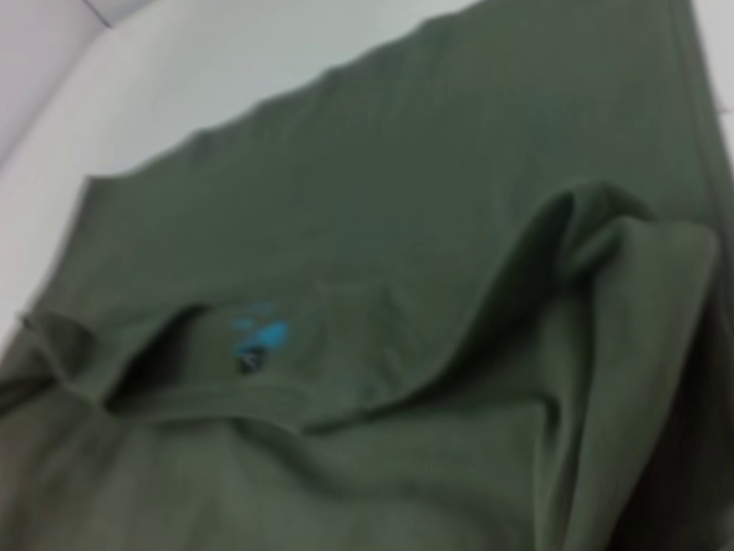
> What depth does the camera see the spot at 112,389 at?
roughly 45.6 cm
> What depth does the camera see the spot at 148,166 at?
roughly 66.4 cm
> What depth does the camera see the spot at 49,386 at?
roughly 50.8 cm
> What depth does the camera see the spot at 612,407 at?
roughly 24.5 cm
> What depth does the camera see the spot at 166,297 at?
roughly 49.3 cm
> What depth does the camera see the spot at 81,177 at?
roughly 75.3 cm
